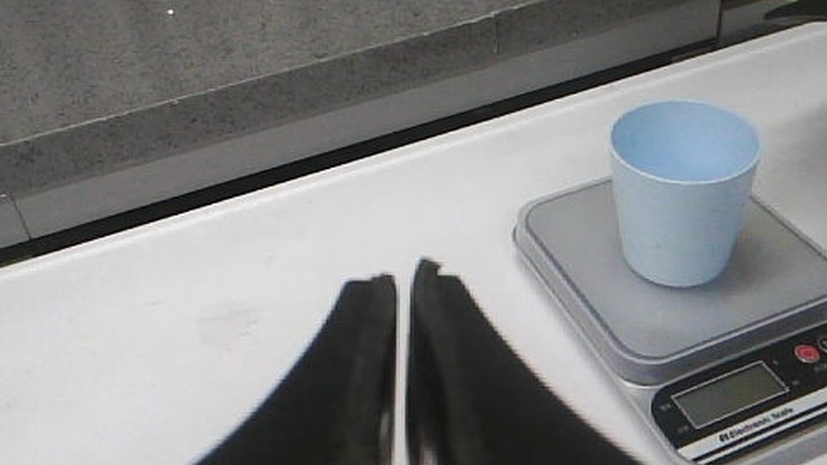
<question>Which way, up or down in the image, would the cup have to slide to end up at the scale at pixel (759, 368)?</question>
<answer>down</answer>
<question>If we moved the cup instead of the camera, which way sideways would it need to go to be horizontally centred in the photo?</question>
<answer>left</answer>
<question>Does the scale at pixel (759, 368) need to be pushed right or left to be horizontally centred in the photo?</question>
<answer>left</answer>
